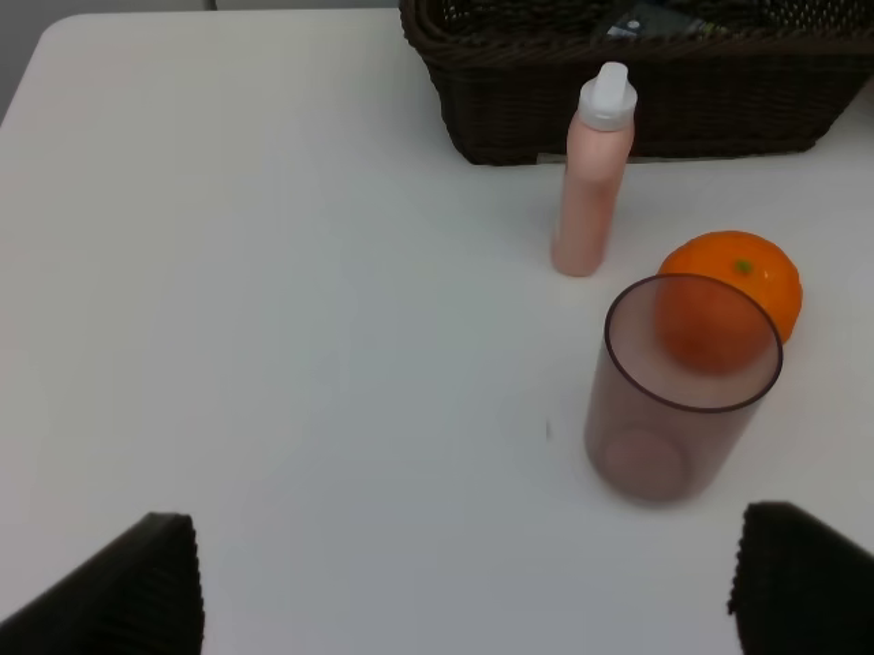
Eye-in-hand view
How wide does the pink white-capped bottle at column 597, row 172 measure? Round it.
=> about 0.03 m
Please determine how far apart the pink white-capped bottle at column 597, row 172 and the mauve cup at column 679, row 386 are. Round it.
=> about 0.12 m
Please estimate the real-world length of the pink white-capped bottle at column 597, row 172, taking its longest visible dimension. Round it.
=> about 0.13 m
